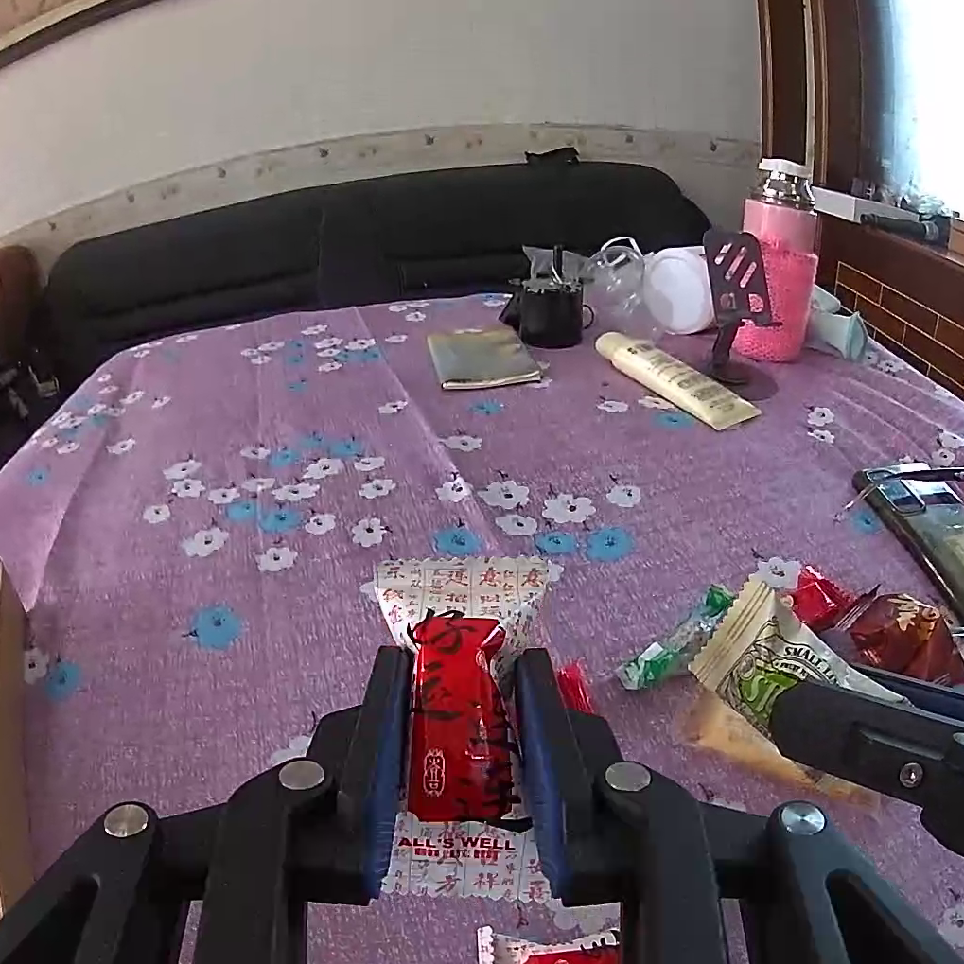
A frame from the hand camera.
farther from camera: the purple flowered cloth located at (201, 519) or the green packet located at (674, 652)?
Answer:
the purple flowered cloth
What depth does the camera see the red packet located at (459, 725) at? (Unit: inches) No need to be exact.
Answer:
4 in
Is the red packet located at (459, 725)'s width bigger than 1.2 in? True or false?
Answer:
false
